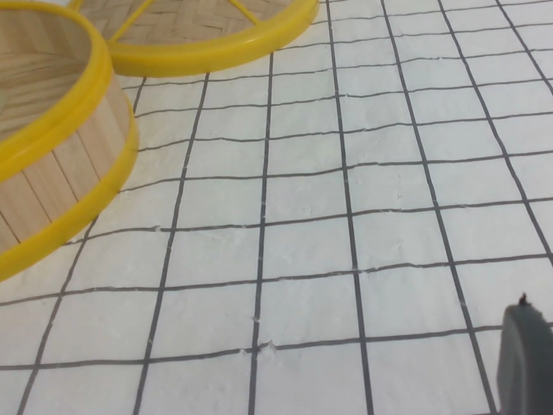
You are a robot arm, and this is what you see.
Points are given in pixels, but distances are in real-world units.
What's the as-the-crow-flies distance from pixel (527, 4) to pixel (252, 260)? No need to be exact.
Close to 35 cm.
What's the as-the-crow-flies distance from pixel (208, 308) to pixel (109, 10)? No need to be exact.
Close to 33 cm.
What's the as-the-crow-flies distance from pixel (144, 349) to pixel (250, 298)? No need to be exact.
Close to 5 cm.
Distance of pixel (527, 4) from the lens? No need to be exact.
It's about 47 cm away.
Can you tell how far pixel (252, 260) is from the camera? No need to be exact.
Looks like 30 cm.
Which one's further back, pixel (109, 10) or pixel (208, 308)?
Pixel (109, 10) is deeper.
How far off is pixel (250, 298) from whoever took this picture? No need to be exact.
Pixel (250, 298) sits about 28 cm away.
